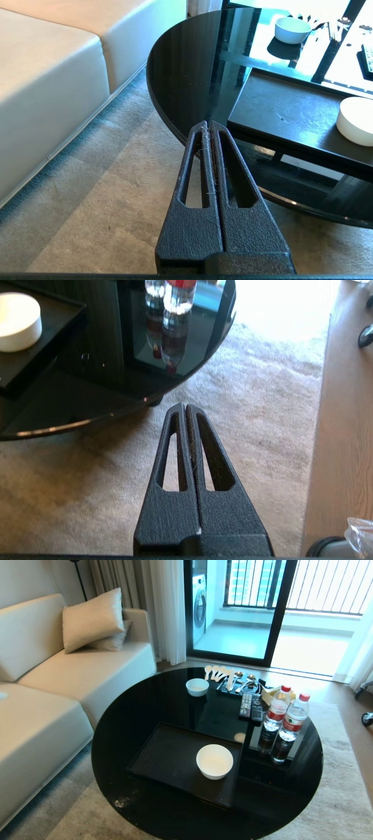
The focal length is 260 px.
Depth-wise, which is further back, the dish at (4, 320) or point (317, 366)?
A. the dish at (4, 320)
B. point (317, 366)
B

quick q: point (353, 293) under 66 cm from the cam?
A. No
B. Yes
A

Would you say point (88, 349) is behind the trash bin at (331, 547), depth-wise, from the camera's view?
A. No
B. Yes
A

How far into the scene is point (269, 419), counting from the camera?
A. 60.4 cm
B. 37.6 cm
C. 96.8 cm
C

Can you tell if point (268, 386) is more than 44 cm away from the camera?
A. Yes
B. No
A

Next, the distance between the trash bin at (331, 547) and the dish at (4, 320).
A. 93.7 cm
B. 62.1 cm
A

Pick the nearer of point (331, 305) and point (57, 499).
A. point (57, 499)
B. point (331, 305)
A

